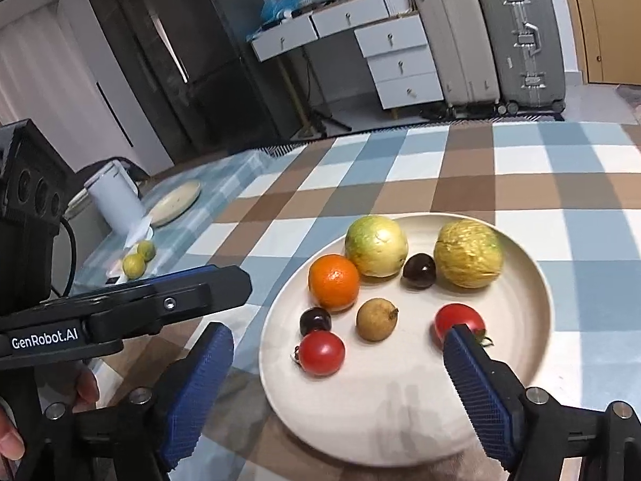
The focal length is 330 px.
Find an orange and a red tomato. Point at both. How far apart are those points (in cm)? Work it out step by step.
Orange: at (333, 277), depth ≈ 23.4 cm
Red tomato: at (321, 352), depth ≈ 20.1 cm
Gap across the image ≈ 4.6 cm
Depth gap = 23.4 − 20.1 = 3.3 cm
Straight-line distance = √(gap across the image² + depth gap²) = √(4.6² + 3.3²) = 5.7 cm
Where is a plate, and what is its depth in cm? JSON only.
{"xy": [392, 407], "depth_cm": 18.0}
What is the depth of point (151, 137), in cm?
263.1
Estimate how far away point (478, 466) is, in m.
0.14
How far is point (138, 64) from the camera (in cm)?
205.8
